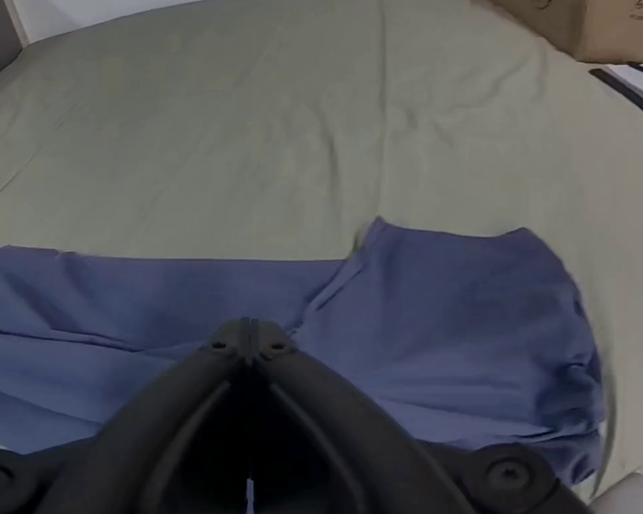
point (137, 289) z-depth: 28.4 centimetres
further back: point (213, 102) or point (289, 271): point (213, 102)
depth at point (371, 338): 24.2 centimetres
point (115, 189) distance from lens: 37.2 centimetres
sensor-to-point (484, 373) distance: 22.0 centimetres
